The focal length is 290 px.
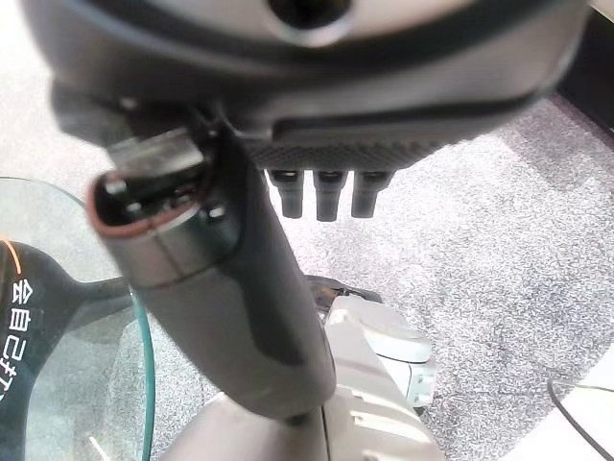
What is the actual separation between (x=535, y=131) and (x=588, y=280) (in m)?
0.306

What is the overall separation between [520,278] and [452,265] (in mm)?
124

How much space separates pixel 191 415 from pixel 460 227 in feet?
2.216

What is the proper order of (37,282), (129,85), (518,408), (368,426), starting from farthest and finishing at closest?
(518,408) > (37,282) > (368,426) > (129,85)

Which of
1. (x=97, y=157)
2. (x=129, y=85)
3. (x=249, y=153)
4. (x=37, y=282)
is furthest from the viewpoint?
(x=97, y=157)

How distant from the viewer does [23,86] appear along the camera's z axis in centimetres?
83.3

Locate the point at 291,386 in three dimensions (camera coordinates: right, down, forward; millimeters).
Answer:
(-4, 42, 82)

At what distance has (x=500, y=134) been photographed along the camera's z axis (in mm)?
591

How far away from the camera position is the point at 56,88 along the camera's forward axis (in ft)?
0.165

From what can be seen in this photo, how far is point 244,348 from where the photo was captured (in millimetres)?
68

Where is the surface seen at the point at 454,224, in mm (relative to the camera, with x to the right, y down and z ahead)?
(296, -29, 583)

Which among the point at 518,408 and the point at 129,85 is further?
the point at 518,408

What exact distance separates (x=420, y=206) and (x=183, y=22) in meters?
0.608

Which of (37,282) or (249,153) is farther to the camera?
(37,282)

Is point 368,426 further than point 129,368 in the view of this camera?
No

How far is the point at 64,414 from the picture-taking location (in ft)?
2.132

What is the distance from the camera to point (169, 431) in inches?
24.00

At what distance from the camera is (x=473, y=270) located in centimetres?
56.8

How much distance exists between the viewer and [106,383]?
2.128 feet

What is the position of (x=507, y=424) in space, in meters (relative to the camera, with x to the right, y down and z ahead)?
(0.366, 0.339, 0.524)

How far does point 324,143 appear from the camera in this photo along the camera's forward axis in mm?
65

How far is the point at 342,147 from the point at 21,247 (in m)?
0.445

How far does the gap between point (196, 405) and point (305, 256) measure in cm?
38.8
